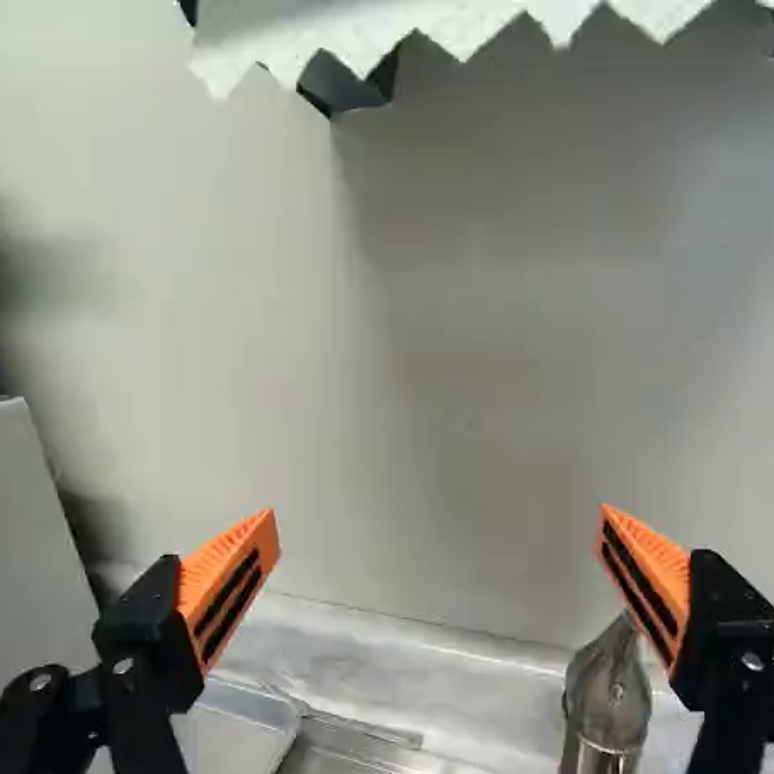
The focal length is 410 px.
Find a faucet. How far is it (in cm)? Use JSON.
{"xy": [606, 698], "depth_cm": 22.2}
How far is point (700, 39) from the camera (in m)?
0.215
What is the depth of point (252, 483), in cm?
40.2
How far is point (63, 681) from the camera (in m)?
0.103
